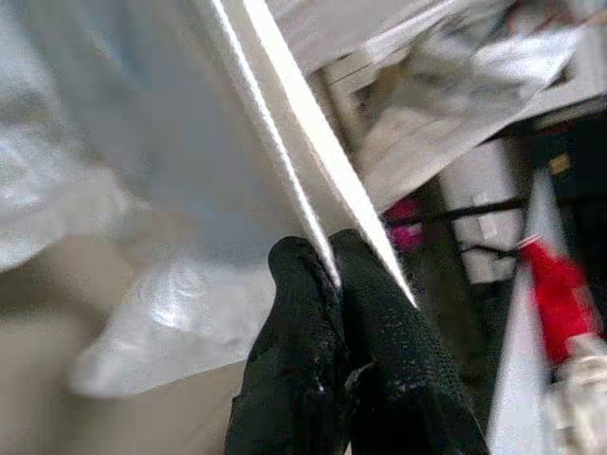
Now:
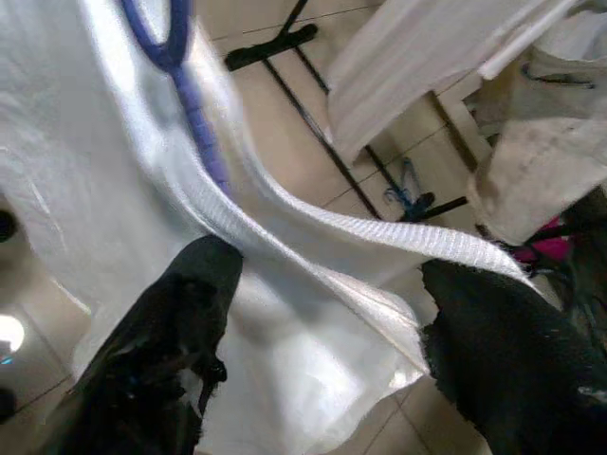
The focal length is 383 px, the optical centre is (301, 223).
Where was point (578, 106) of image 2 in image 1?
[438, 105]
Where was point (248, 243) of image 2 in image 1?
moved
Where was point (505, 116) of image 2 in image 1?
[383, 103]
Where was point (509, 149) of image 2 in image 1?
[381, 132]
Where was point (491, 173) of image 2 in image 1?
[364, 153]
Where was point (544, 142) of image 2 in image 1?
[410, 131]
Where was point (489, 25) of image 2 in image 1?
[382, 13]
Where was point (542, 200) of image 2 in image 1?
[401, 181]
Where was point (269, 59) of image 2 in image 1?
out of view
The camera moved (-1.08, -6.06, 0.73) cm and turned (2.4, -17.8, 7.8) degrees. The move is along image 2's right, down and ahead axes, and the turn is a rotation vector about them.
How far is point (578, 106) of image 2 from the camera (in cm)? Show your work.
In image 1: (438, 105)
Lens distortion: small
Without the rotation = (438, 105) rotated by (-2.4, 17.8, -7.8) degrees = (570, 74)
Parallax in y = 74 - 106 = -32 px
Pixels from centre = 74 - 223 = -149 px
Depth = (focal length * move down - pixels from centre * move ahead) / parallax = (383 * (-6.06) - (-149) * 0.73) / (-32) = (-2320.98 - (-108.77)) / (-32) = -2212.21 / (-32) = 69.1 cm
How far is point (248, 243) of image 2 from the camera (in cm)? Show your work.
In image 1: it moved, so can't triangulate
Depth ≈ 8.4 cm
